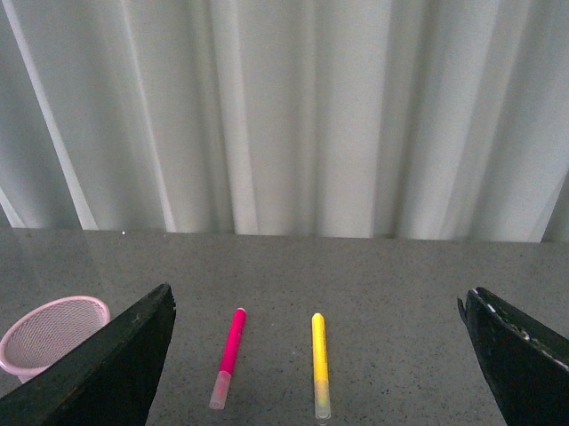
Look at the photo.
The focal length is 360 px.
Question: sideways offset the pink pen vs gripper
A rough figure will do.
Answer: It's 70 millimetres to the left.

Question: Does the yellow marker appear on the left or right relative to the tool tip?
Answer: Right, I think.

Question: How far ahead along the tool axis is the pink pen from the TCP? A rough figure will do.
Answer: The pink pen is 222 millimetres ahead.

Question: Robot, how far forward along the tool axis is the yellow marker from your fingertips? A rough figure will do.
Answer: Looks like 233 millimetres.

Question: Vertically, in the gripper's view, how far is the pink pen from the jaws' center line? A rough figure will do.
Answer: Should be 275 millimetres down.

